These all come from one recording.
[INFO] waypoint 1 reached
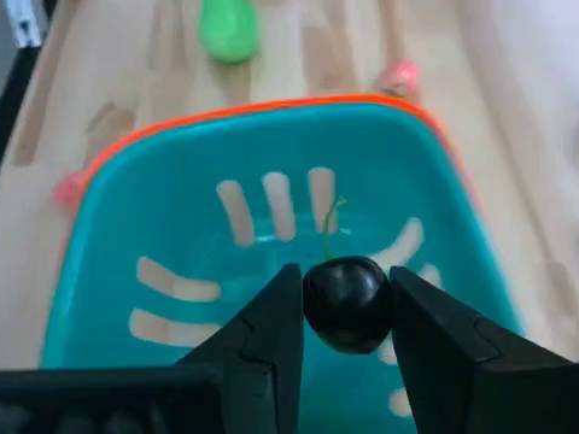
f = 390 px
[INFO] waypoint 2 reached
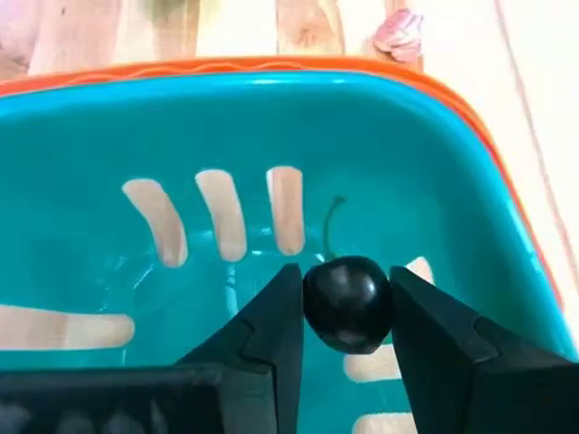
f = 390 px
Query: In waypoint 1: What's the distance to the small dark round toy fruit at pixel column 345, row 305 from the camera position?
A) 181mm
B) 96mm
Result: B
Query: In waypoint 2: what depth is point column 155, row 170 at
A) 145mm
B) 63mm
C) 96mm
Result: A
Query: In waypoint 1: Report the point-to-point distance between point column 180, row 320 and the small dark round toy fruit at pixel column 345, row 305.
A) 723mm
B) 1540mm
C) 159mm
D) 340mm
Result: C
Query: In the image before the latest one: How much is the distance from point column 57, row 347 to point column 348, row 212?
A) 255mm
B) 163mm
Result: B
